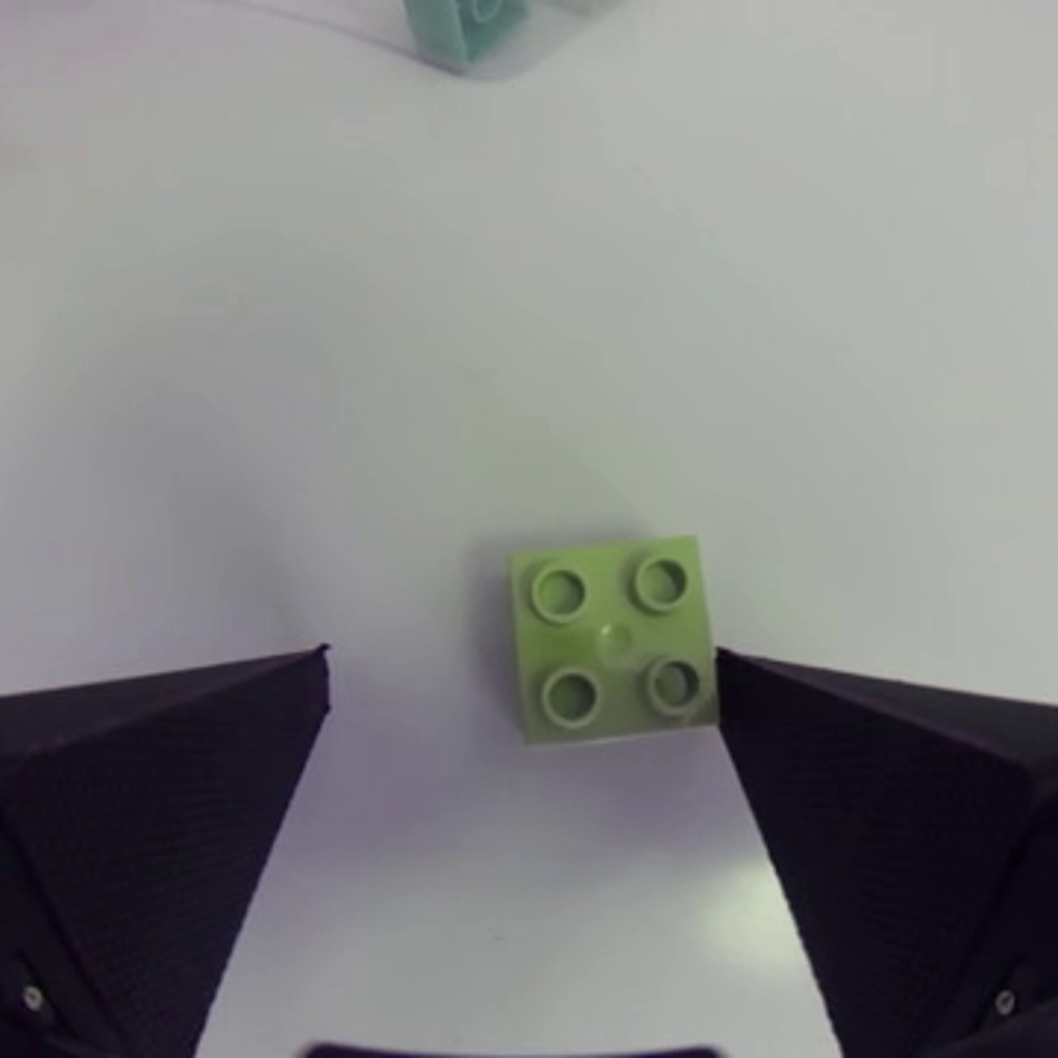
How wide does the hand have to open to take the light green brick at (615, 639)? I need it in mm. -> 32 mm, roughly.
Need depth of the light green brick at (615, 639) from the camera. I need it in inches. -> It's 4.2 in away.
